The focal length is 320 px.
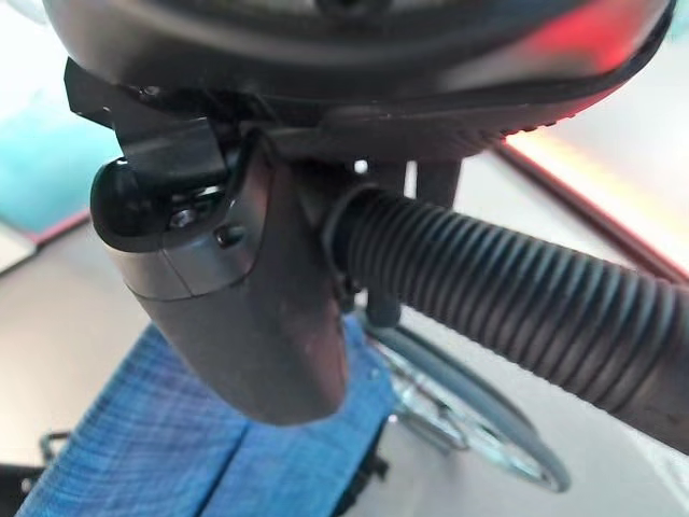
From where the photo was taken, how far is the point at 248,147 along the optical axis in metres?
0.06

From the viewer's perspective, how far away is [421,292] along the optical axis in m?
0.07

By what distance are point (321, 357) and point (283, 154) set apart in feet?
0.17

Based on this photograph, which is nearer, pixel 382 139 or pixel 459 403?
pixel 382 139

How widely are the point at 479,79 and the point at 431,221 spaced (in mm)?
26

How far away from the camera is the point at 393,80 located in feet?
0.16

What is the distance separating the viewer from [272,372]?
76 mm

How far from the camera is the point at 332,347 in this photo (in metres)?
0.09

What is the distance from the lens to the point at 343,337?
0.314 feet

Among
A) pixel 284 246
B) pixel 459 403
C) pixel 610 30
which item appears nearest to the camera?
pixel 610 30

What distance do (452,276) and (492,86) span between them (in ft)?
0.10

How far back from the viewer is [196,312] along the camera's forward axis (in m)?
0.06

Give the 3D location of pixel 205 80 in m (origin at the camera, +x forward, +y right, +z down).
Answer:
(0.050, -0.021, -0.029)

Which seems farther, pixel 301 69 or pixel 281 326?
pixel 281 326

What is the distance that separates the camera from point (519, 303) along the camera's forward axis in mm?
56

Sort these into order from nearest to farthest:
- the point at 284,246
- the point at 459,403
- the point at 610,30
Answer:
1. the point at 610,30
2. the point at 284,246
3. the point at 459,403

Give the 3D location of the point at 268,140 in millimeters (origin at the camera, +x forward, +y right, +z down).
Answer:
(63, -15, -25)

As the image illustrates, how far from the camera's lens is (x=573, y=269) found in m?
0.06

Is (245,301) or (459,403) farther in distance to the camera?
(459,403)

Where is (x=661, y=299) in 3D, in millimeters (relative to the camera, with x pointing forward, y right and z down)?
(52, 51, 5)

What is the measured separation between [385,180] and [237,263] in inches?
1.92

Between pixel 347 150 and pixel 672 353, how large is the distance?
0.06 meters

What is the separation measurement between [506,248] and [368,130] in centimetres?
3.3
